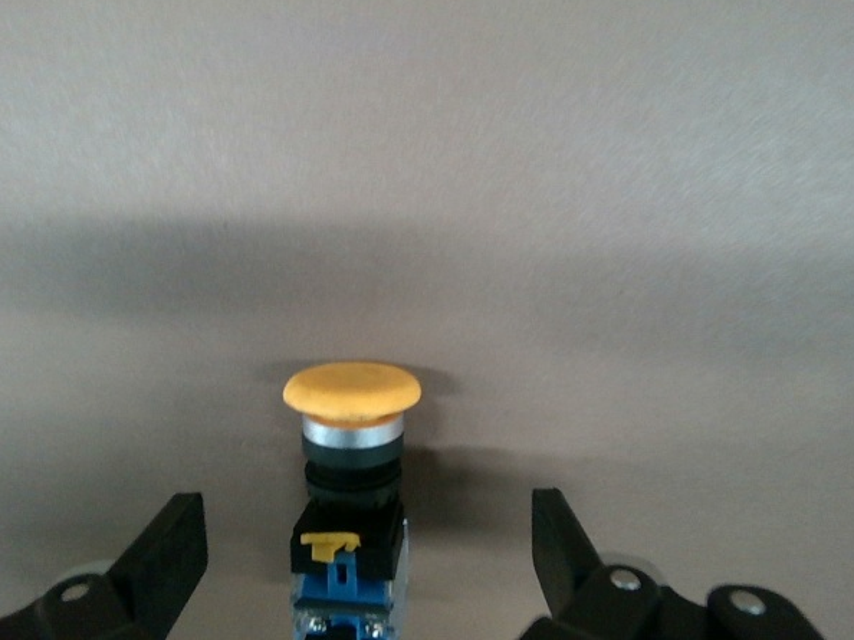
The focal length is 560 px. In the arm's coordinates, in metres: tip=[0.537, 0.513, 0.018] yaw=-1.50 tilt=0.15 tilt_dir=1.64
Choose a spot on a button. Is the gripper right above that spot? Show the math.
Button: pixel (352, 502)
Spot straight below the gripper: (369, 499)
Error right in the picture ≈ -0.003 m
Error up in the picture ≈ 0.001 m
Picture right, in the arm's axes = (cos(yaw), sin(yaw)) = (cos(-1.50), sin(-1.50)) = (0.071, -0.997)
Picture up, in the arm's axes = (-sin(yaw), cos(yaw)) = (0.997, 0.071)
Move = error right · picture right + error up · picture up = -0.003 · (0.071, -0.997) + 0.001 · (0.997, 0.071) = (0.001, 0.003) m
New position = tip + move = (0.537, 0.513) + (0.001, 0.003) = (0.538, 0.516) m
Distance to move = √(0.001² + 0.003²) = 0.003 m
Lined up (within 0.02 m)? 0.003 < 0.02, so yes
